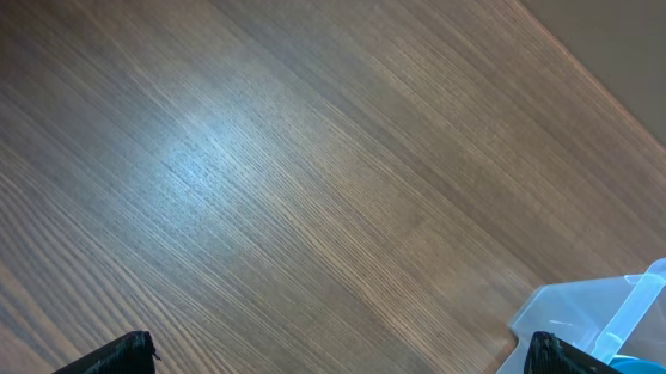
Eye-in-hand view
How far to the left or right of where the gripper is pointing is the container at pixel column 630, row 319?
7.6 in to the right.
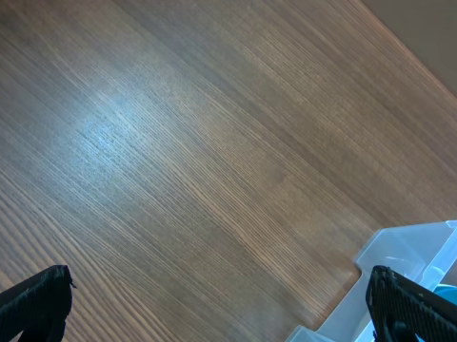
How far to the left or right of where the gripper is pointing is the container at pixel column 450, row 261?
7.5 in to the right.
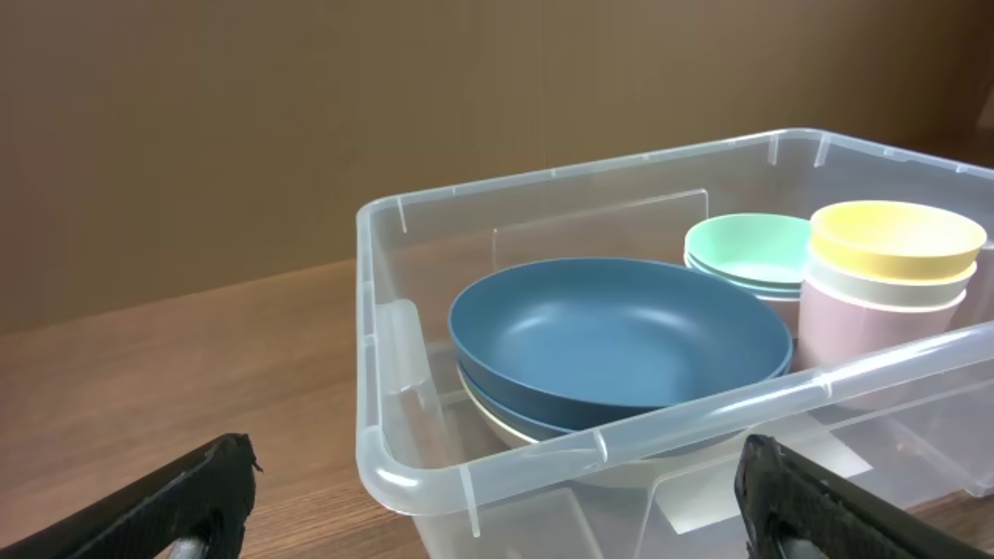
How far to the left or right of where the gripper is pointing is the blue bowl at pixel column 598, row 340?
2.9 in to the right.
